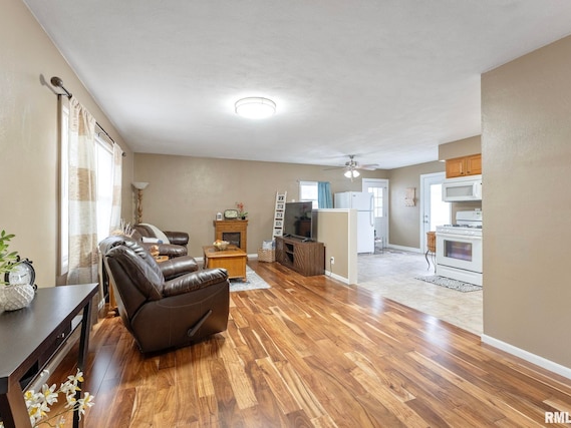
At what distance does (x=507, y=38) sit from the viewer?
6.82 ft

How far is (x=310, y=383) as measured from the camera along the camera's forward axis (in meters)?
1.88

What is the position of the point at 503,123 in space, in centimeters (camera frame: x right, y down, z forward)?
(186, -78, 242)

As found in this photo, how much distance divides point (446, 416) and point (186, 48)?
3.07 m

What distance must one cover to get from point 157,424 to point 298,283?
3142mm

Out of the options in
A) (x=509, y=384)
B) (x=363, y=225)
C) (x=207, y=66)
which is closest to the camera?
(x=509, y=384)

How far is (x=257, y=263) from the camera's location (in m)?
6.17

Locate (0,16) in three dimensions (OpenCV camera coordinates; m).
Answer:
(-1.53, -1.07, 1.37)

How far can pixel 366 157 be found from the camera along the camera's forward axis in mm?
6589

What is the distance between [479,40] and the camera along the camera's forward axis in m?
2.10

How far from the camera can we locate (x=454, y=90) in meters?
2.98

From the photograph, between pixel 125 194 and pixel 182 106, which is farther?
pixel 125 194

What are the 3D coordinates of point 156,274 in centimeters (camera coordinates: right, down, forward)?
(-108, 50, 219)

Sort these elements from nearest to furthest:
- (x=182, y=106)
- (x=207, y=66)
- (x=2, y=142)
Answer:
(x=2, y=142) < (x=207, y=66) < (x=182, y=106)

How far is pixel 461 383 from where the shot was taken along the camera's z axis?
6.35ft

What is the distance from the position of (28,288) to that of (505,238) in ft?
10.8

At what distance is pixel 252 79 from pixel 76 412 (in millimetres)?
2761

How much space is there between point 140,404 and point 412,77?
343 centimetres

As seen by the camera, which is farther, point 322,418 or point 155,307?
point 155,307

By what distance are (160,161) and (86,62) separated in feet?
13.1

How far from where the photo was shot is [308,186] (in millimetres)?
7621

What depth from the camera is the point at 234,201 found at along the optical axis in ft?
22.2

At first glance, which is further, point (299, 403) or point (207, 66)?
point (207, 66)
